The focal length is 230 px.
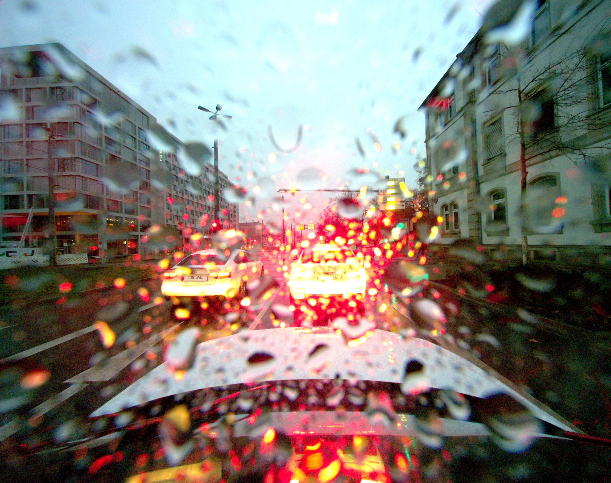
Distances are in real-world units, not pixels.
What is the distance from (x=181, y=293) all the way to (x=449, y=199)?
16896 mm

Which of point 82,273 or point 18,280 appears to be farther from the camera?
point 82,273

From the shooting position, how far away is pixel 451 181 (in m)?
15.4

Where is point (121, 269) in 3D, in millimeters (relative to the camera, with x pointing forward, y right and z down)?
(15823, -13007, 1996)

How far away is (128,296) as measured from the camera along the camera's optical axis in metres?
6.73

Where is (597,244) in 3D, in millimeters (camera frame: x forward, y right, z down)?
(7733, 9726, 151)

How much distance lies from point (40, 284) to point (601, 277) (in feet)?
68.7

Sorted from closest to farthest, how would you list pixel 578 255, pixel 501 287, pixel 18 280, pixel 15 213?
pixel 501 287 → pixel 578 255 → pixel 18 280 → pixel 15 213

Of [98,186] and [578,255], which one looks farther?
[98,186]

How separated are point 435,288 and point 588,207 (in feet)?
20.5

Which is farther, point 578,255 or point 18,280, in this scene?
point 18,280

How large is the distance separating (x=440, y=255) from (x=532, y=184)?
25.7 feet

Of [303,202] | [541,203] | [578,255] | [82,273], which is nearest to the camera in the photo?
[578,255]

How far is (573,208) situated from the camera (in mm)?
8415

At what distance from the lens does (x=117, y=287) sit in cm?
831

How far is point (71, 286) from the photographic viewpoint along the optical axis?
863 centimetres

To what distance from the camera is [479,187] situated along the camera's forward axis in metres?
13.0

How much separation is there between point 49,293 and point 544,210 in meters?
18.7

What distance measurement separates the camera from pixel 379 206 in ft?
53.6

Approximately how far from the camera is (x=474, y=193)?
13221mm

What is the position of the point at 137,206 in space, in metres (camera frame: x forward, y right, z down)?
(53.11, -39.95, -7.63)

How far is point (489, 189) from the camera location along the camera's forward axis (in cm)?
1247

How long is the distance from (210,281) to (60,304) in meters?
4.56
